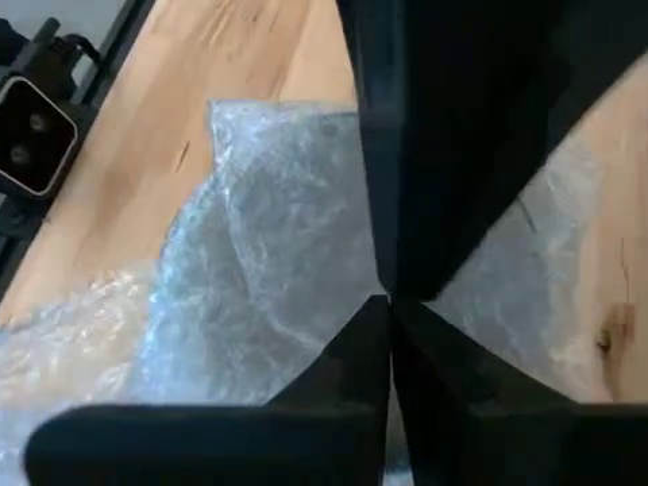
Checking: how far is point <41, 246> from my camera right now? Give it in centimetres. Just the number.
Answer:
22.4
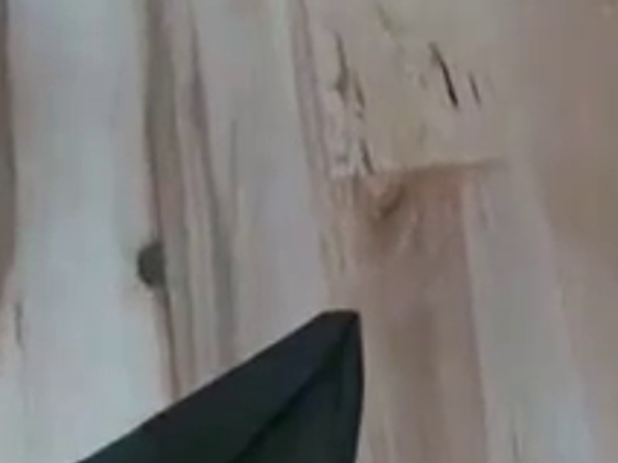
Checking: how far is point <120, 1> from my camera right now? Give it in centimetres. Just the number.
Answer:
20.1
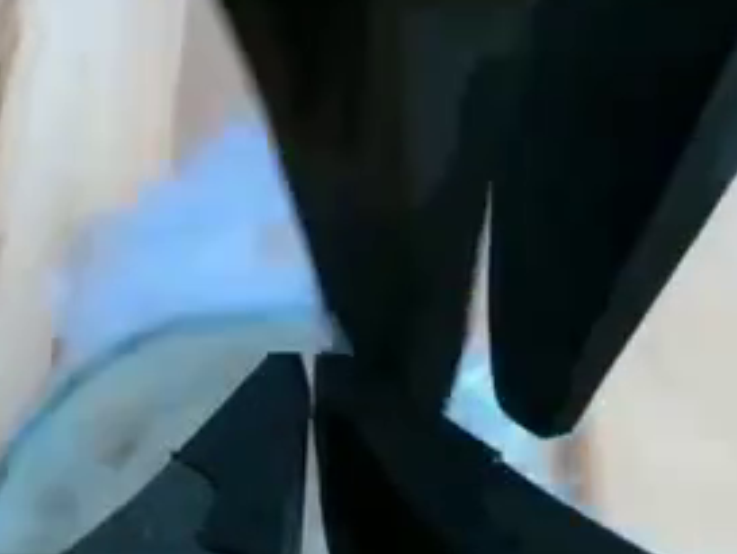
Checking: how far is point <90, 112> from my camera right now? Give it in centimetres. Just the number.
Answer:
25.8
